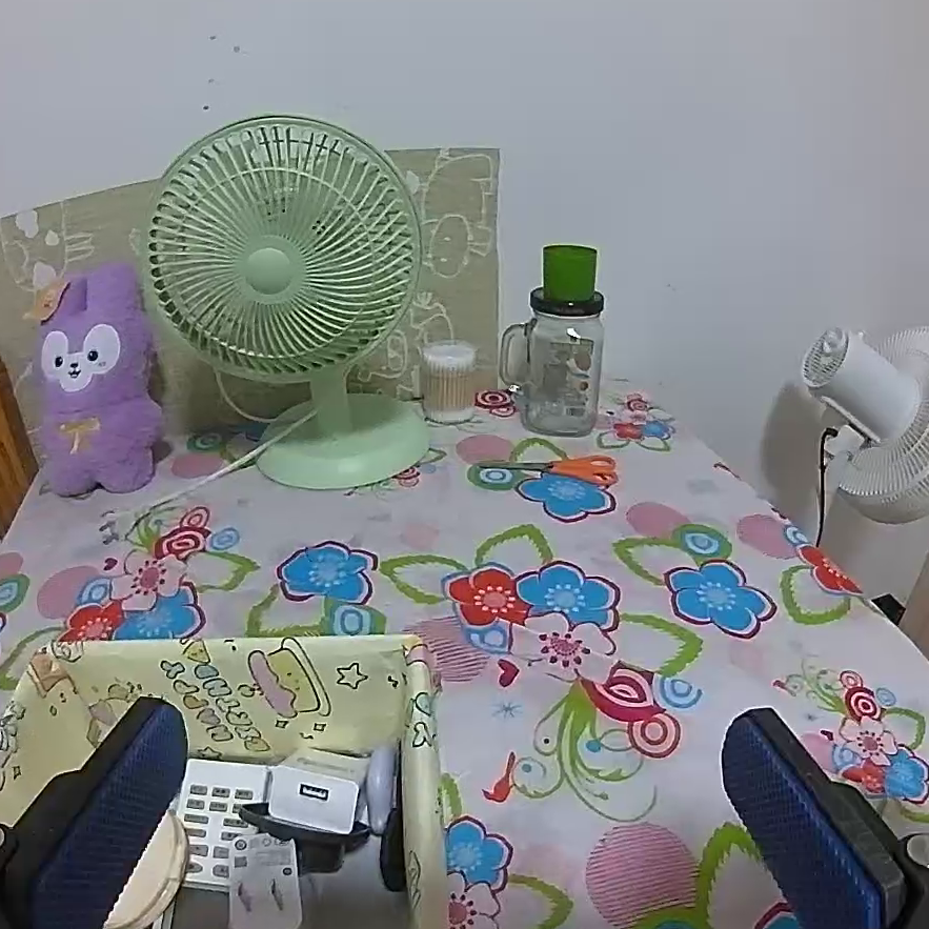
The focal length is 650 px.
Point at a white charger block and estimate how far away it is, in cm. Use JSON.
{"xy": [318, 800], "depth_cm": 26.0}
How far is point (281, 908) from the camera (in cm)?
20.5
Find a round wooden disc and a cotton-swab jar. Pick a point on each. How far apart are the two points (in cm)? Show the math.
Round wooden disc: pixel (149, 884), depth: about 23.0 cm
Cotton-swab jar: pixel (449, 377), depth: about 65.3 cm
Gap across the image: about 33.4 cm
Depth gap = 65.3 - 23.0 = 42.3 cm
Total distance = sqrt(gap across the image^2 + depth gap^2) = sqrt(33.4^2 + 42.3^2) = 53.9 cm
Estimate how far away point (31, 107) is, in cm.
44.8
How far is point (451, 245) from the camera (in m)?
0.657
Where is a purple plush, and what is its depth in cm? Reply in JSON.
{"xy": [94, 377], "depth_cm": 53.5}
